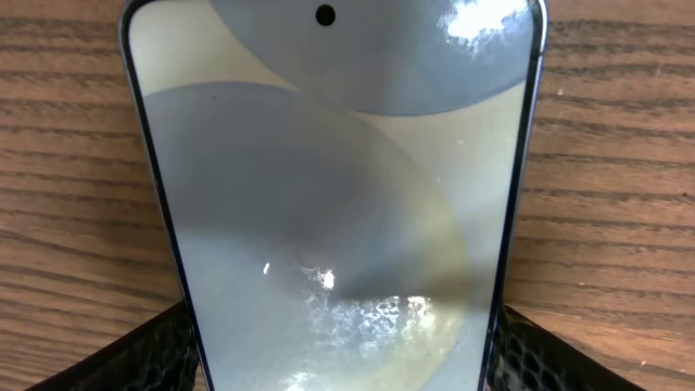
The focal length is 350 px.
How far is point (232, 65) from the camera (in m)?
0.064
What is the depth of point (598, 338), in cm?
9.8
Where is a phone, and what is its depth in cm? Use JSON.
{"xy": [337, 110], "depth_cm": 6.6}
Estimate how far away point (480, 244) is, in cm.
7.6
